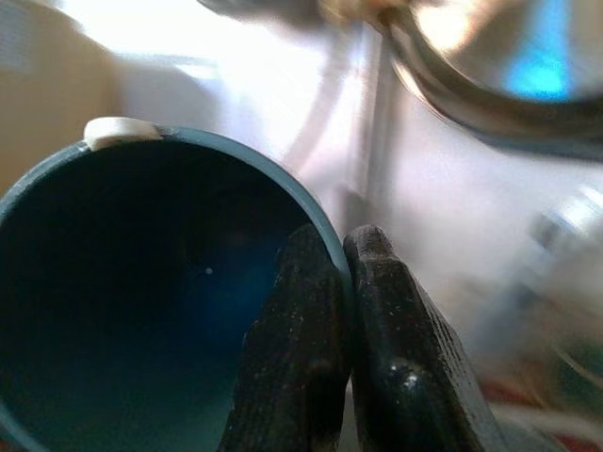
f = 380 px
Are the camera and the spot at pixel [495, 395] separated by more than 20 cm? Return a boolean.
true

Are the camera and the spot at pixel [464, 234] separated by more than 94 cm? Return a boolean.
false

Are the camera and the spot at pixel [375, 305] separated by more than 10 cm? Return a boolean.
false

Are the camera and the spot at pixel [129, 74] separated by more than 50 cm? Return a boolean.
false

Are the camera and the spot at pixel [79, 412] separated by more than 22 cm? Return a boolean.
false

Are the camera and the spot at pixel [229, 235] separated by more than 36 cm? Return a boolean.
false

